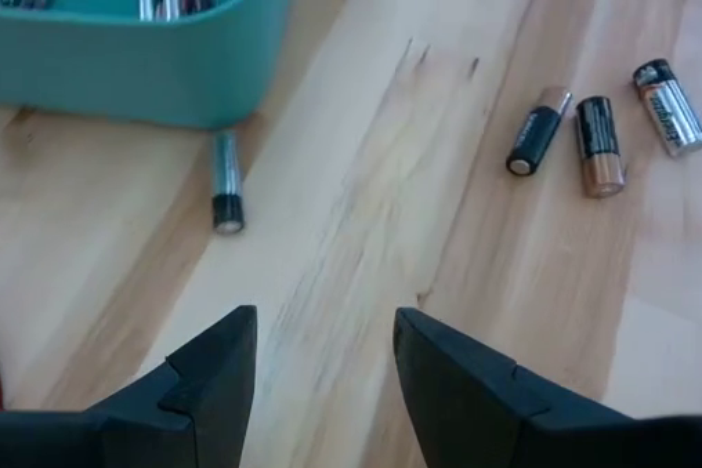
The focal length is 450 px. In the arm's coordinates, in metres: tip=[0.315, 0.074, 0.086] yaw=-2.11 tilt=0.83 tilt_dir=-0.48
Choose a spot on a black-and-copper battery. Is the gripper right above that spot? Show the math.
Black-and-copper battery: pixel (543, 118)
Going straight down, the gripper lands at: (326, 390)
Gap right in the image ≈ 0.105 m
Gap up in the image ≈ 0.118 m
Image right, in the arm's axes = (cos(yaw), sin(yaw)) = (cos(-2.11), sin(-2.11)) = (-0.513, -0.858)
Image up, in the arm's axes = (-sin(yaw), cos(yaw)) = (0.858, -0.513)
Move = gap right × image right + gap up × image up = 0.105 × (-0.513, -0.858) + 0.118 × (0.858, -0.513) = (0.047, -0.151) m
New position = tip + move = (0.315, 0.074) + (0.047, -0.151) = (0.362, -0.077) m
Distance to move = √(0.047² + (-0.151)²) = 0.158 m
Lined up (within 0.02 m)? 0.158 ≥ 0.02, so no
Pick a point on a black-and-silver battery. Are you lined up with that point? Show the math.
Black-and-silver battery: pixel (661, 91)
Going straight down, the gripper lands at: (326, 390)
Gap right in the image ≈ 0.165 m
Gap up in the image ≈ 0.134 m
Image right, in the arm's axes = (cos(yaw), sin(yaw)) = (cos(-2.11), sin(-2.11)) = (-0.513, -0.858)
Image up, in the arm's axes = (-sin(yaw), cos(yaw)) = (0.858, -0.513)
Move = gap right × image right + gap up × image up = 0.165 × (-0.513, -0.858) + 0.134 × (0.858, -0.513) = (0.030, -0.210) m
New position = tip + move = (0.315, 0.074) + (0.030, -0.210) = (0.345, -0.136) m
Distance to move = √(0.030² + (-0.210)²) = 0.212 m
Lined up (within 0.02 m)? 0.212 ≥ 0.02, so no
